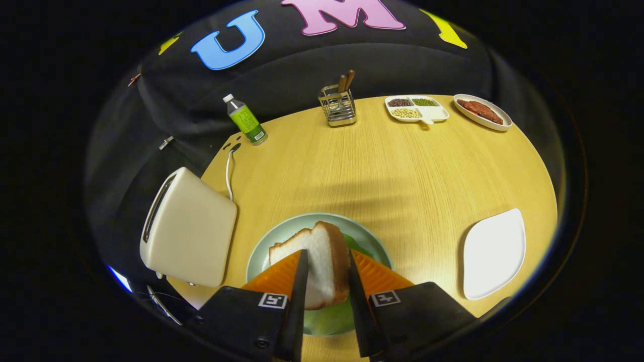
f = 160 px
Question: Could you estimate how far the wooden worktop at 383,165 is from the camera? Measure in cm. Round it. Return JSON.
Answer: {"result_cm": 28}

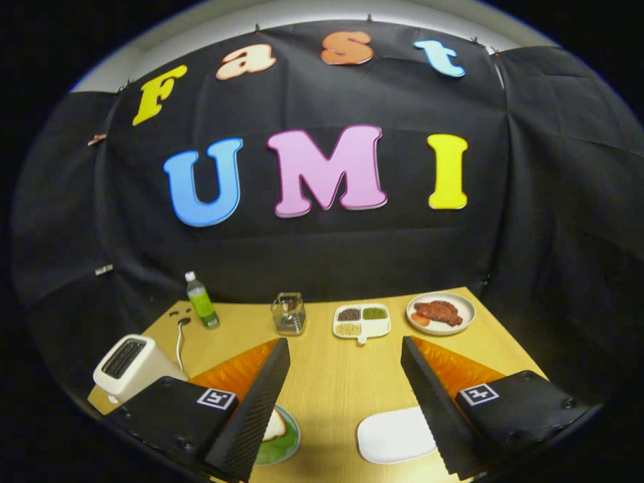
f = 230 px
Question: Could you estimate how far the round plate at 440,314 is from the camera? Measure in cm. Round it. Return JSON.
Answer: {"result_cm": 54}

